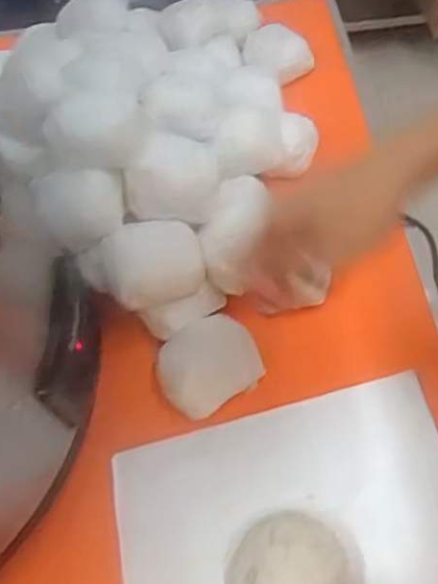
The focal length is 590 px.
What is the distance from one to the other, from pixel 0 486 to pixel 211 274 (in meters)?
0.227

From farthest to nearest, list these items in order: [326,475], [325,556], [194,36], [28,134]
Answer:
[194,36], [28,134], [326,475], [325,556]

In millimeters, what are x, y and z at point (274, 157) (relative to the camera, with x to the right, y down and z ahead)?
(58, -142, 610)

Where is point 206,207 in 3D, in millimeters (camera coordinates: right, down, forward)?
(-11, -77, 538)

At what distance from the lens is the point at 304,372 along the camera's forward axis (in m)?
0.548

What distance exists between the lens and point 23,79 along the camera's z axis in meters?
0.546

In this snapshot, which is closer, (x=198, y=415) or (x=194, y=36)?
(x=198, y=415)

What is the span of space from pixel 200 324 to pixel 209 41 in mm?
355

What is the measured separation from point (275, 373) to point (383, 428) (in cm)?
10.6

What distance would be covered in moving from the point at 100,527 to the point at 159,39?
0.503 m

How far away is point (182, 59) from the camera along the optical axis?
65.3 centimetres

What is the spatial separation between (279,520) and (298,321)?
0.542ft

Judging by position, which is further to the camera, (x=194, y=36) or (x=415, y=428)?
(x=194, y=36)

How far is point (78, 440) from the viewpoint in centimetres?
50.7

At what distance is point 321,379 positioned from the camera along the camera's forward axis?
0.544 meters

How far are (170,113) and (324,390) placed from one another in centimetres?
29.8

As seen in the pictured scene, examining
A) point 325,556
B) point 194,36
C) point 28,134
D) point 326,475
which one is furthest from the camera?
point 194,36

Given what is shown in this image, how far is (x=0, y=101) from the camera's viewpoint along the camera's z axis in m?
0.554

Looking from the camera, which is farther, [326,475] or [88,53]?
[88,53]

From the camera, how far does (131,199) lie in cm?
53.9

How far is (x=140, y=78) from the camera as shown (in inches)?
23.19

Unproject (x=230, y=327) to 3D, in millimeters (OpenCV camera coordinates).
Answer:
(12, 30, 566)

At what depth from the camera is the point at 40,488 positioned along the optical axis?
1.624 ft
